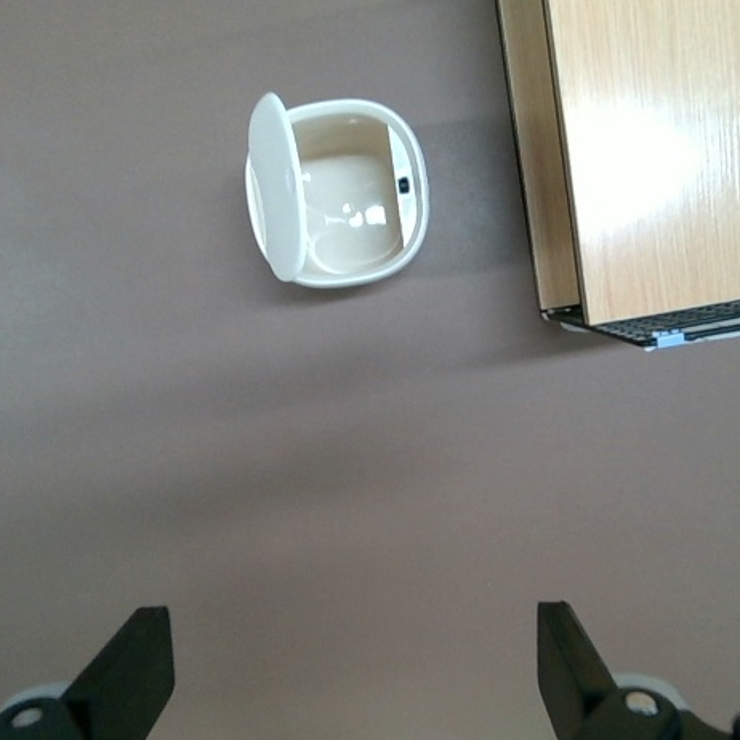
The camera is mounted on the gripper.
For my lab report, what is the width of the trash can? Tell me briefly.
I'd put it at 132 mm.
